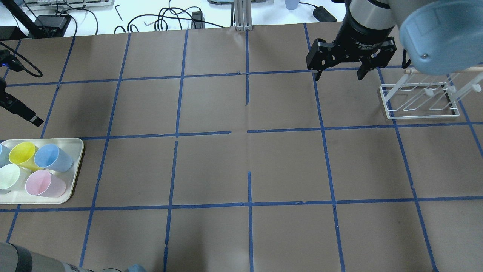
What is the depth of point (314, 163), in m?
0.83
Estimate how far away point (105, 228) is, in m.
0.78
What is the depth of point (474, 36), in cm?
22.7
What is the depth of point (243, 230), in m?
0.76
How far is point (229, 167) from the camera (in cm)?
83.5
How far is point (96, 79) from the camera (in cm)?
101.3
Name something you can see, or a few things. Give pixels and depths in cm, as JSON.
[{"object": "black power adapter", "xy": [322, 14], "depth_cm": 114.7}, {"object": "cream plastic tray", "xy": [8, 142], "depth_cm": 91.1}, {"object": "black box on desk", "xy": [46, 26], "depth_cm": 122.6}, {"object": "pale green plastic cup", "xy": [13, 177], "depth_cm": 79.0}, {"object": "aluminium frame post", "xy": [243, 8], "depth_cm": 97.0}, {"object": "black cable bundle", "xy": [194, 14], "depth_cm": 120.8}]
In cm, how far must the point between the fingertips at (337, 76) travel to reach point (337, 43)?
11.9
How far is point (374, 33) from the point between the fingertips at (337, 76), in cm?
16.1
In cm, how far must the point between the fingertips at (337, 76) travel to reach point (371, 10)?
20.7
